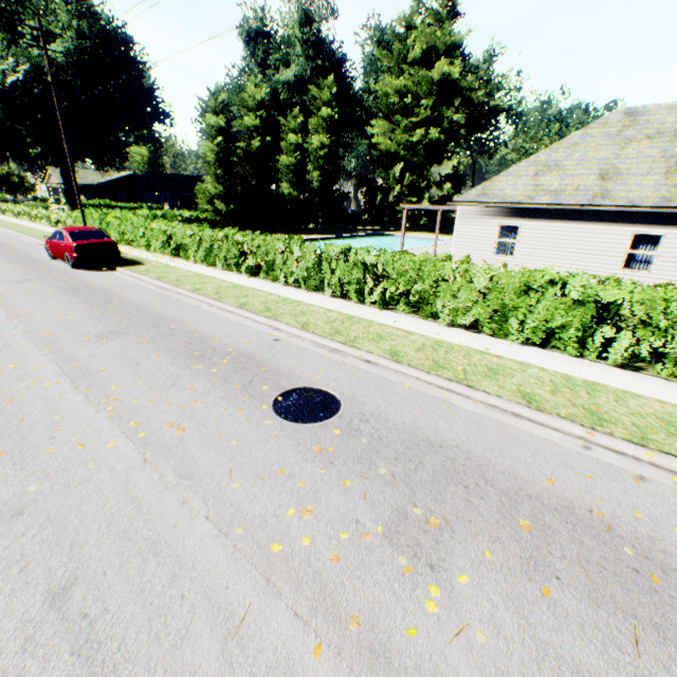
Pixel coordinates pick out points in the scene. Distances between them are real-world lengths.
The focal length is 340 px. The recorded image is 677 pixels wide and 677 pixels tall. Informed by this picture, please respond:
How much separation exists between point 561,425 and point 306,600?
447 centimetres

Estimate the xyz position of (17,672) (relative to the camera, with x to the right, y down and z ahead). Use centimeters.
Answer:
(-223, 232, 235)

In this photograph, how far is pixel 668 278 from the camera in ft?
42.8

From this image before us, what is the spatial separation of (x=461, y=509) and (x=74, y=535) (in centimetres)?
398

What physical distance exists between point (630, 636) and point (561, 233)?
15.8 meters

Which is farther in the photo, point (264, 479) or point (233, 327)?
point (233, 327)

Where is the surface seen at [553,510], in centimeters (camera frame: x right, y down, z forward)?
(242, 194, 381)

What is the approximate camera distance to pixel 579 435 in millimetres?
5074

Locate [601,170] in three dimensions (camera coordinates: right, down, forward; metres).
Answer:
(11.24, -7.17, 14.47)

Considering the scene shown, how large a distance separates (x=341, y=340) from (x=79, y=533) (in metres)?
5.72

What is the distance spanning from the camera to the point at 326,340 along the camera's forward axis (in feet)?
26.3

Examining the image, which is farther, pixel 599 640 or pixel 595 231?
pixel 595 231

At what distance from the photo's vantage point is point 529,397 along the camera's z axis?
19.4ft

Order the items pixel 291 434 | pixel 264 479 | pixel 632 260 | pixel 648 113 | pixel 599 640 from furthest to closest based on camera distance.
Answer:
pixel 648 113, pixel 632 260, pixel 291 434, pixel 264 479, pixel 599 640

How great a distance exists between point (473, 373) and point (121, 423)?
6101 mm

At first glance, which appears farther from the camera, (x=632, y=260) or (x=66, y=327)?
(x=632, y=260)

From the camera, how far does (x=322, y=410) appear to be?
5457mm

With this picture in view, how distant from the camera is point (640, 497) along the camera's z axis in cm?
404

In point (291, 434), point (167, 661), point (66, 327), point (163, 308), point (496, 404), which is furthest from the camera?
point (163, 308)

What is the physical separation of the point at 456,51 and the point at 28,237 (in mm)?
43249

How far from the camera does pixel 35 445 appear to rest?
4.45 metres

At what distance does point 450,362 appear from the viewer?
7.12 m

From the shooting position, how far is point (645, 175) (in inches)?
531
